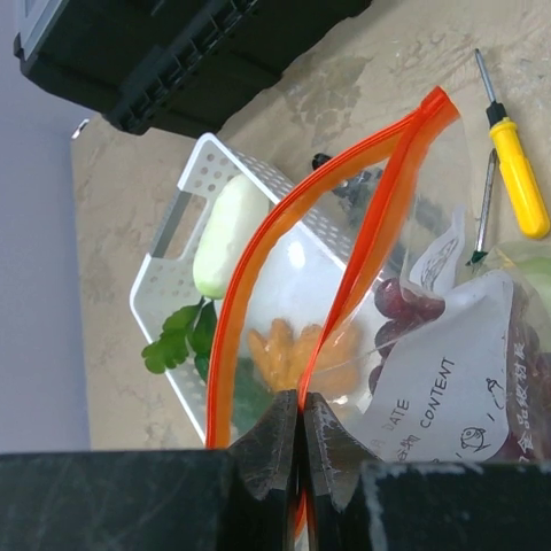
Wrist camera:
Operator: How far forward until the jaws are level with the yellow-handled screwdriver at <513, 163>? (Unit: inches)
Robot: 8.3
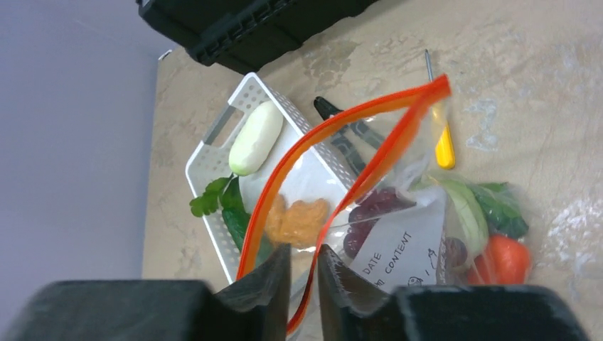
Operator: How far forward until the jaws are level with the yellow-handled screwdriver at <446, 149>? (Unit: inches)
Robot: 7.0
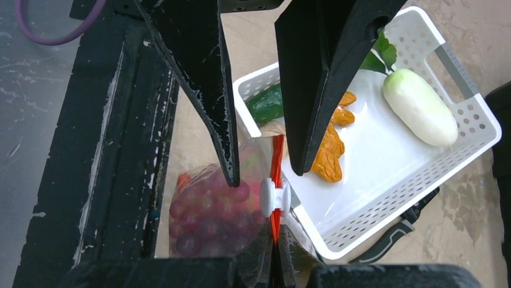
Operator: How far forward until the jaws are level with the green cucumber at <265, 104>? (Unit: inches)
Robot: 8.8
